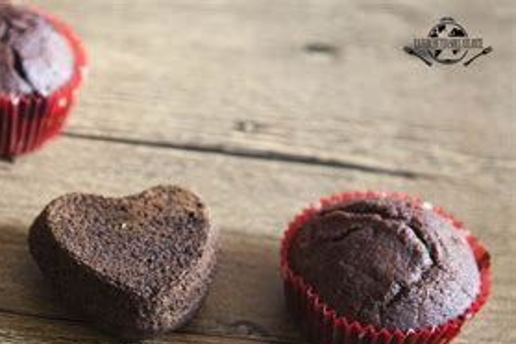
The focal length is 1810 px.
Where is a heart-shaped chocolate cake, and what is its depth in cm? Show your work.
Position in the image: (128, 258)
Endpoints: (30, 243), (213, 269)
Size in pixels = sqrt((213 - 30)^2 + (269 - 243)^2) = 185 px
Actual size: about 6.0 cm
Depth = focal length * actual size / size in pixels = 1810 * 6.0 / 185 = 58.7 cm
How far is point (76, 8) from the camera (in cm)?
72.5
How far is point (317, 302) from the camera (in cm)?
59.1
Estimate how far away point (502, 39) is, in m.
0.747
